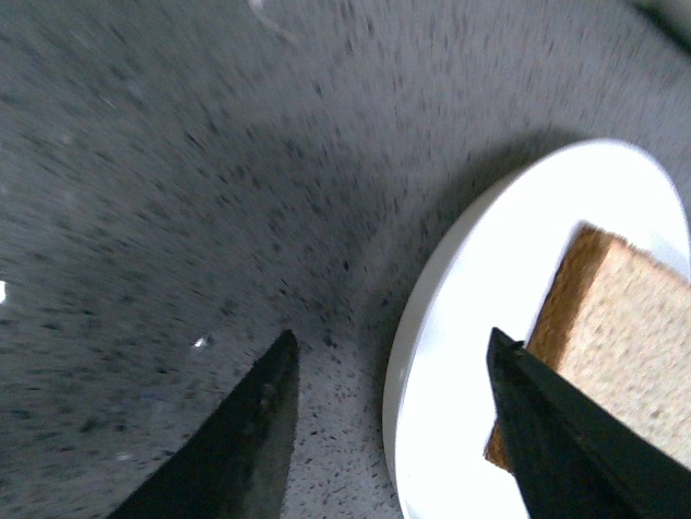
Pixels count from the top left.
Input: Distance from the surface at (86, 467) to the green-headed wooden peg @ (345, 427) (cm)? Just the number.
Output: green-headed wooden peg not visible
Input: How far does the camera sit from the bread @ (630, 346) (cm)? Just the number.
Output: 17.4
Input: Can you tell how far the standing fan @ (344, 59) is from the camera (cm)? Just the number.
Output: standing fan not visible
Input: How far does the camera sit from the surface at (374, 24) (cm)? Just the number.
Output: 13.0
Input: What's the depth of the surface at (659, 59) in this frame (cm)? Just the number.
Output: 21.4
